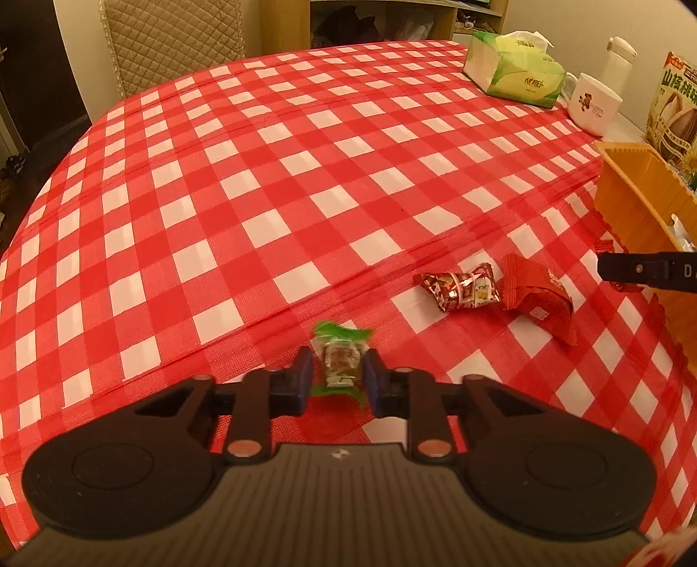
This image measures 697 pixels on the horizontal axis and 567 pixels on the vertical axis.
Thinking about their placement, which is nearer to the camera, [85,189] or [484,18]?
[85,189]

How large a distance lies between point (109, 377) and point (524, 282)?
0.868 ft

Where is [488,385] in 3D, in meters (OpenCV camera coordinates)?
(0.044, 0.033, 0.085)

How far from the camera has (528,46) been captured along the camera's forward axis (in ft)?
1.08

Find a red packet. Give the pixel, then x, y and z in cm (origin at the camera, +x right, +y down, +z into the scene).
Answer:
(538,294), at (12.0, 1.1, 17.1)

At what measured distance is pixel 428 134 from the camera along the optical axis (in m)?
0.30

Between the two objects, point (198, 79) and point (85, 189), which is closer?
point (85, 189)

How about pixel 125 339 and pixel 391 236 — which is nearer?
pixel 125 339

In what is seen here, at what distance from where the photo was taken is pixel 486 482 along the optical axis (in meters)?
0.05

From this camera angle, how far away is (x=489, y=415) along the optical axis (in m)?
0.07

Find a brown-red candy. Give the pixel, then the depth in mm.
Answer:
(461, 286), 184 mm

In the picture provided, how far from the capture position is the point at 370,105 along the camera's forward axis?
33.2 cm

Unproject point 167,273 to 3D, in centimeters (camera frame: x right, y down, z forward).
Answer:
(-11.7, -0.1, 19.9)

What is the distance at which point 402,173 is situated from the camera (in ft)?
0.86

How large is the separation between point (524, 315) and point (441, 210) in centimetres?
10.1

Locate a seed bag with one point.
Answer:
[677, 109]

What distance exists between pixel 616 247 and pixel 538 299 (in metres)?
0.17

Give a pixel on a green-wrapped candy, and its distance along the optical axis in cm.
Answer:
[340,359], 15.3 cm

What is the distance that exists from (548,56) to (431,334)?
477mm

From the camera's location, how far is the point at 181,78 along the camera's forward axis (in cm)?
38.1

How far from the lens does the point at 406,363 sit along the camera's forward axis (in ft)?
0.57
